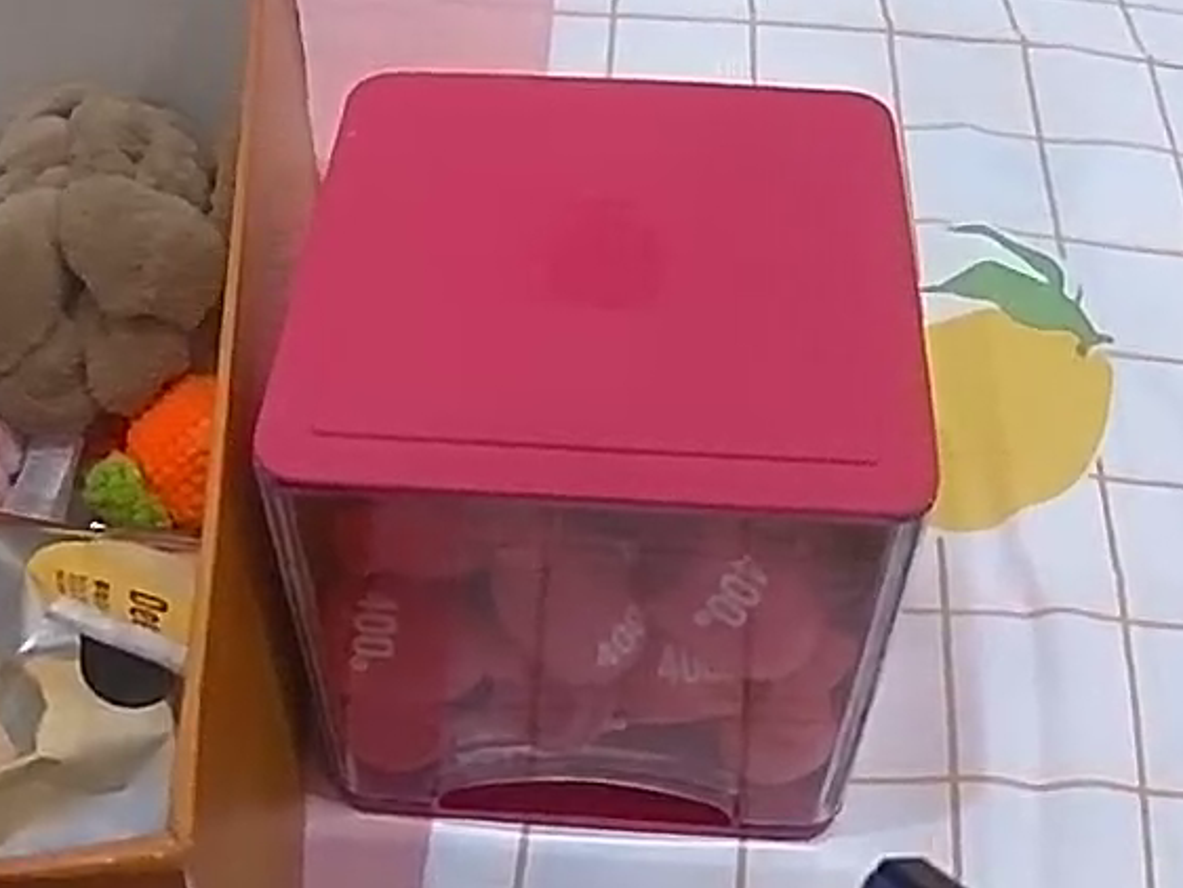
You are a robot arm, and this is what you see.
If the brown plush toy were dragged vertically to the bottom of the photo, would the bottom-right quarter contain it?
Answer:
No.
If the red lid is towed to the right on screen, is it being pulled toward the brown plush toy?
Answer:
No.
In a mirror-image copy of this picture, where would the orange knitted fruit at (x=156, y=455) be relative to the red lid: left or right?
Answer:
Right.
